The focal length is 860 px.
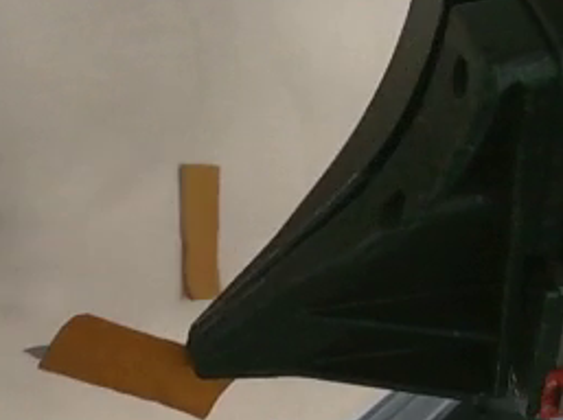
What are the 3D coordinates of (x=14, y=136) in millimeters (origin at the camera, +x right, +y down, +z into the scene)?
(-89, -25, 279)

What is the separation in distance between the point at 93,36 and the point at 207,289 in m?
0.117

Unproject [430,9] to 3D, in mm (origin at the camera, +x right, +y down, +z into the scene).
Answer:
(29, -40, 185)

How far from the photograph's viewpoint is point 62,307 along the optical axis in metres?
0.300

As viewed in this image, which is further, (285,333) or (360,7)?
(360,7)

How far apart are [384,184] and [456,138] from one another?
2.8cm

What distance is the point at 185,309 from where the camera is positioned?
356 mm

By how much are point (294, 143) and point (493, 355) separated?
21.7 cm

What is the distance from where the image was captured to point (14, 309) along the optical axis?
0.926ft

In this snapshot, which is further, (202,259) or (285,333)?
(202,259)

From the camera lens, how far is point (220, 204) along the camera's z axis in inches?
14.54

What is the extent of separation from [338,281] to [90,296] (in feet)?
0.439

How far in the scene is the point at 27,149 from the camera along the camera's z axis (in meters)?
0.284

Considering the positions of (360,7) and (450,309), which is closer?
(450,309)

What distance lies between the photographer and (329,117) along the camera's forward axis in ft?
1.427

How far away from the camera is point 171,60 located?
13.41 inches

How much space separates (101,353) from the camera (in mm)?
231
